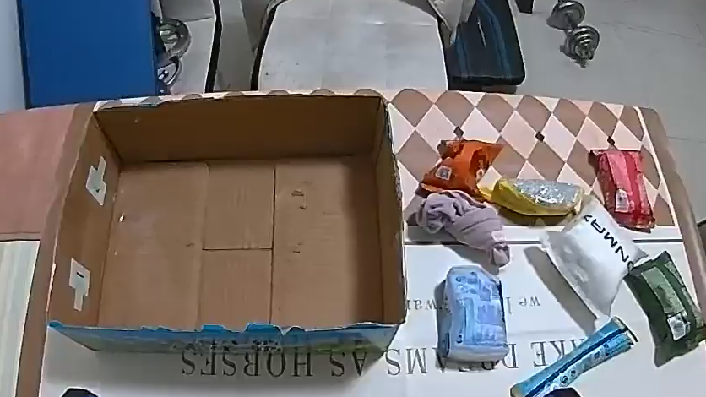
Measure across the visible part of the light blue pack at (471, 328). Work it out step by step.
Physical size ≈ 10.3 cm
Opposite edges: (470, 265), (472, 365)
Size in pixels = √((472 − 470)² + (365 − 265)²) = 100 px
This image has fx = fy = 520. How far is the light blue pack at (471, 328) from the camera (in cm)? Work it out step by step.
Distance = focal length × physical size / size in pixels = 520 × 10.3 / 100 = 53.6 cm
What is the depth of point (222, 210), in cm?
57.8
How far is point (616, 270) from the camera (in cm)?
50.2
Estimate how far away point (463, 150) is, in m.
0.57
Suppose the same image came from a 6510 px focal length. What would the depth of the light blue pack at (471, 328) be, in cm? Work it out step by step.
Distance = focal length × physical size / size in pixels = 6510 × 10.3 / 100 = 670.5 cm
